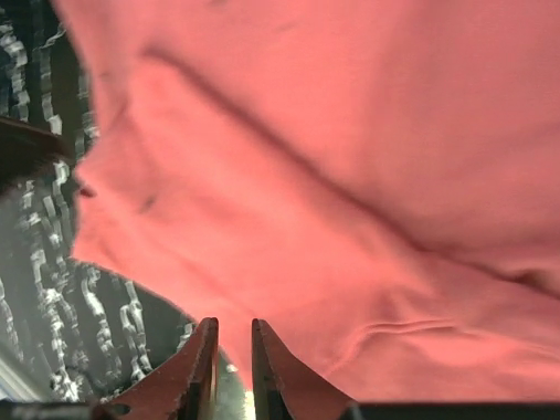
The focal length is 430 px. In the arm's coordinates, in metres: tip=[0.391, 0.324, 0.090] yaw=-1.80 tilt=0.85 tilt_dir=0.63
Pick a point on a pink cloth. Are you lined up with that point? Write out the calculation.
Pink cloth: at (356, 174)
Spot straight below the gripper: (330, 273)
Gap right in the image ≈ 0.009 m
Gap up in the image ≈ 0.045 m
Image right, in the arm's axes = (cos(yaw), sin(yaw)) = (cos(-1.80), sin(-1.80)) = (-0.227, -0.974)
Image up, in the arm's axes = (-sin(yaw), cos(yaw)) = (0.974, -0.227)
Move = gap right × image right + gap up × image up = 0.009 × (-0.227, -0.974) + 0.045 × (0.974, -0.227) = (0.042, -0.019) m
New position = tip + move = (0.391, 0.324) + (0.042, -0.019) = (0.433, 0.305) m
Length of the move = √(0.042² + (-0.019)²) = 0.046 m
Lined up (within 0.02 m)? 0.046 ≥ 0.02, so no
